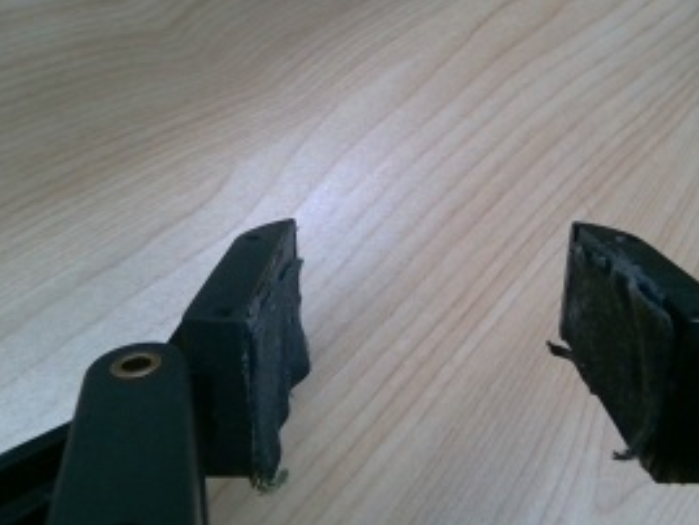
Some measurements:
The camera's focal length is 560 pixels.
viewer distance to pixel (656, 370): 7.3 cm
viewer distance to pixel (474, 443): 13.9 cm
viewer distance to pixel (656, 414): 7.4 cm
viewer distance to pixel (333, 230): 15.2 cm
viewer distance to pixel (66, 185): 13.6 cm
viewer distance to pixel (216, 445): 7.6 cm
